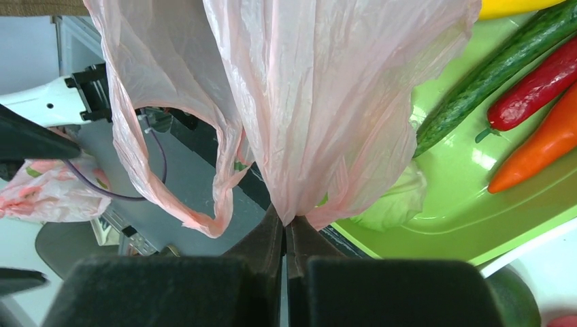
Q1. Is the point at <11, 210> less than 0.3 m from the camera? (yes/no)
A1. No

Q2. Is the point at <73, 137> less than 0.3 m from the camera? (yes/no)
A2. No

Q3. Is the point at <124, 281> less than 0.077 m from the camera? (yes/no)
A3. Yes

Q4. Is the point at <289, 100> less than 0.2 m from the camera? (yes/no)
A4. Yes

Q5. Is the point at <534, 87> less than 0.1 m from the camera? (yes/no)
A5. No

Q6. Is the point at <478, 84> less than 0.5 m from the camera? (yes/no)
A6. Yes

